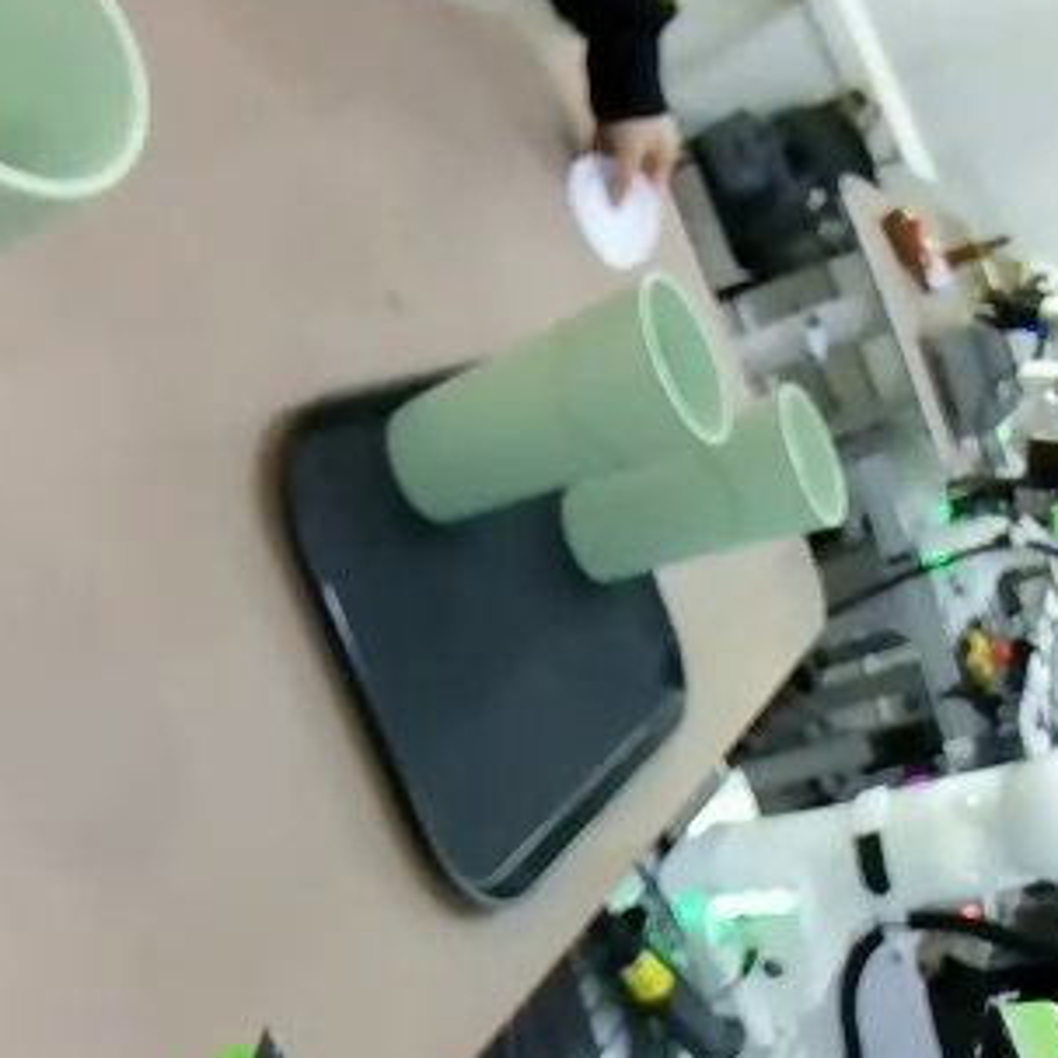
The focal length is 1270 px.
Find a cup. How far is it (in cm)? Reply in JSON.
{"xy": [612, 389], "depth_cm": 56.5}
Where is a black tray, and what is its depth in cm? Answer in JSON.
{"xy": [515, 682], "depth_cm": 69.3}
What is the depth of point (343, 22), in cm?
73.9
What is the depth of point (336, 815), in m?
0.538
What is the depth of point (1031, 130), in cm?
444.7
